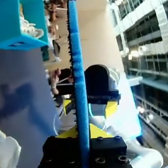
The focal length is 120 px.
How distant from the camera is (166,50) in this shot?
13.340 ft

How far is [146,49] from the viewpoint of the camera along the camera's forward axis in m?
5.219

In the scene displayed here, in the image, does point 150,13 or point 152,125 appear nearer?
point 150,13

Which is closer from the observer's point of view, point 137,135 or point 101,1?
point 137,135

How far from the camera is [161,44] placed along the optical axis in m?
4.153

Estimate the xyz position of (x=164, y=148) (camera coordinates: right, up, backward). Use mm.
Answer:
(4330, -3608, -5092)

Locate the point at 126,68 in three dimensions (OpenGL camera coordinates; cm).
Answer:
(259.7, 93.3, -723.6)

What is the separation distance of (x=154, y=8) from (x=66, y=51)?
4.103 metres

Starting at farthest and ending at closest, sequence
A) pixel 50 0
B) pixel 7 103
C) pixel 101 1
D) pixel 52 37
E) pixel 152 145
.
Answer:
pixel 152 145 → pixel 101 1 → pixel 50 0 → pixel 52 37 → pixel 7 103

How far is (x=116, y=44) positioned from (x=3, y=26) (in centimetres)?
241.4

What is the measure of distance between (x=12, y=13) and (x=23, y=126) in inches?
16.82

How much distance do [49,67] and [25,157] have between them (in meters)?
2.112

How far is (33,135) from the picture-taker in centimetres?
52.6

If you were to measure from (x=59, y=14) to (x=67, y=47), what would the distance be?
701mm

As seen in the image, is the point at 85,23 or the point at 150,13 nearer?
the point at 85,23

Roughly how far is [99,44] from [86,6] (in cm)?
96.9

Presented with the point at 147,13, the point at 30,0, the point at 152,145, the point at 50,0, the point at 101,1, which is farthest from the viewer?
the point at 152,145

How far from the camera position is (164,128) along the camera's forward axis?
5.048 meters

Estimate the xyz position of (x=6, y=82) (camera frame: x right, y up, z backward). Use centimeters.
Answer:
(-29.5, 0.4, -40.9)

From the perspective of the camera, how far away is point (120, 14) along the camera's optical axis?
5.992 m

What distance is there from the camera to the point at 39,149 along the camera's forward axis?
533 mm

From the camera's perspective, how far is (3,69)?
0.400 m

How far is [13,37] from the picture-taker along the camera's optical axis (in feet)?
0.993
